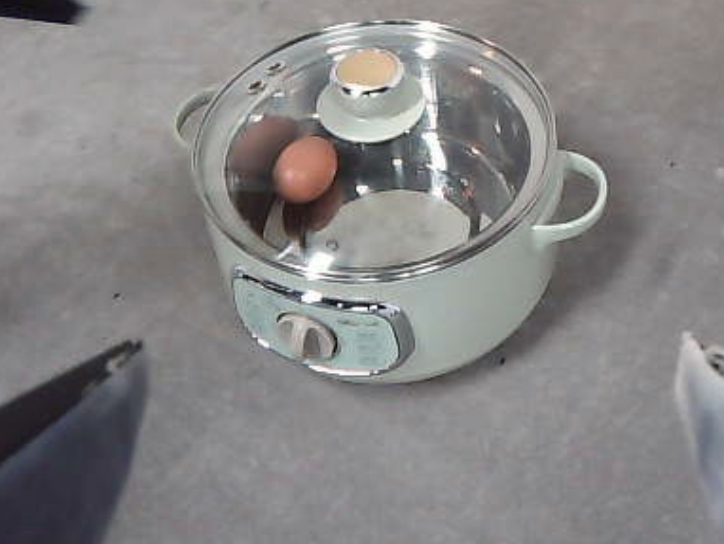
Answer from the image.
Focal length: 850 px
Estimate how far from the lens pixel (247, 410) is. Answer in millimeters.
About 603 mm
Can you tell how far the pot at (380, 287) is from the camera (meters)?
About 0.492 m
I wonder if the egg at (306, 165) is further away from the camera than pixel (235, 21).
No
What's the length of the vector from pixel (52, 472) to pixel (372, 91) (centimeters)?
About 42.4 cm
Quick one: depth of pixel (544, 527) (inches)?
About 20.8 in
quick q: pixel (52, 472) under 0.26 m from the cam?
Yes
